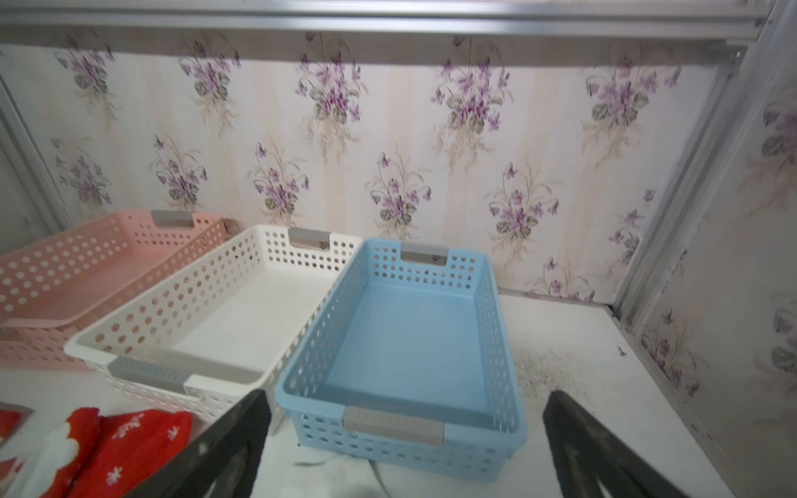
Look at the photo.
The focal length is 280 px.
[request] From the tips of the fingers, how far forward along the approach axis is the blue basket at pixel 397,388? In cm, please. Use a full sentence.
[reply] Measured along the approach axis, the fingertips are short of the blue basket at pixel 397,388 by 16.5 centimetres.
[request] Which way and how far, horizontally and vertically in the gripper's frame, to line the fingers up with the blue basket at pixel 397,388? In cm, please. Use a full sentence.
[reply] In the gripper frame, pointing the fingers straight at the blue basket at pixel 397,388 calls for a shift of 0.7 centimetres to the left and 20.1 centimetres down.
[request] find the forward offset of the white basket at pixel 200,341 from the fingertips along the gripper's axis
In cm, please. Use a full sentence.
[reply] The axial distance from the jaws to the white basket at pixel 200,341 is 22.2 centimetres.
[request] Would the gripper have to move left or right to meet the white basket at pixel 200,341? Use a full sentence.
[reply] To bring the tool in line with the white basket at pixel 200,341, nudge it left.
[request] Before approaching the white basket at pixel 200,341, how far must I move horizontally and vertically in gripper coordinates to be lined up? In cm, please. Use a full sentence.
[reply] To line the gripper up with the white basket at pixel 200,341 in its own frame, it should move 27.6 centimetres to the left and 18.9 centimetres down.
